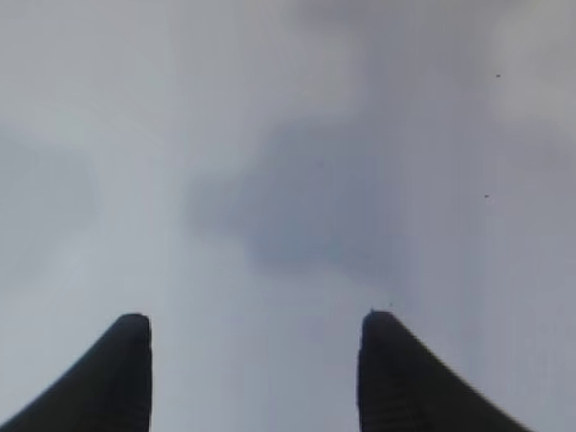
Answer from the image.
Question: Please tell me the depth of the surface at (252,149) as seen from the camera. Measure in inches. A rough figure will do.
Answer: 10 inches

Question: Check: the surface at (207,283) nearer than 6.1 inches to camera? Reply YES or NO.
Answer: NO

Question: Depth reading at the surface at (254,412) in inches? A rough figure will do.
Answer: 10 inches

